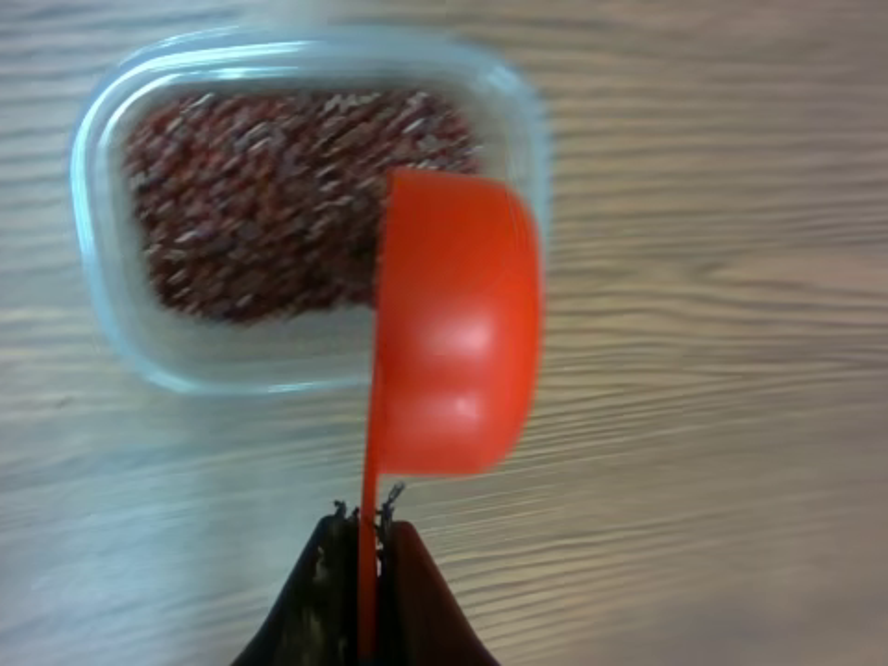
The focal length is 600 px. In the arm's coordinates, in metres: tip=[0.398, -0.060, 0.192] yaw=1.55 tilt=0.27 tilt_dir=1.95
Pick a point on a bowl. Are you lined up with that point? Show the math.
Bowl: at (302, 352)
Spot straight below the gripper: (283, 291)
Gap right in the image ≈ 0.007 m
Gap up in the image ≈ -0.028 m
Image right, in the arm's axes = (cos(yaw), sin(yaw)) = (cos(1.55), sin(1.55)) = (0.021, 1.000)
Image up, in the arm's axes = (-sin(yaw), cos(yaw)) = (-1.000, 0.021)
Move = gap right · image right + gap up · image up = 0.007 · (0.021, 1.000) + (-0.028) · (-1.000, 0.021) = (0.028, 0.006) m
New position = tip + move = (0.398, -0.060) + (0.028, 0.006) = (0.426, -0.054) m
Length of the move = √(0.028² + 0.006²) = 0.029 m
Lined up (within 0.02 m)? 0.029 ≥ 0.02, so no
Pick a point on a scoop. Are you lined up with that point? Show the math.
Scoop: at (457, 324)
Spot straight below the gripper: (283, 291)
Gap right in the image ≈ 0.015 m
Gap up in the image ≈ 0.033 m, ignoring height (the point only appears below the landing spot because of the viewpoint)
Image right, in the arm's axes = (cos(yaw), sin(yaw)) = (cos(1.55), sin(1.55)) = (0.021, 1.000)
Image up, in the arm's axes = (-sin(yaw), cos(yaw)) = (-1.000, 0.021)
Move = gap right · image right + gap up · image up = 0.015 · (0.021, 1.000) + 0.033 · (-1.000, 0.021) = (-0.033, 0.016) m
New position = tip + move = (0.398, -0.060) + (-0.033, 0.016) = (0.365, -0.044) m
Length of the move = √((-0.033)² + 0.016²) = 0.037 m
Lined up (within 0.02 m)? 0.037 ≥ 0.02, so no
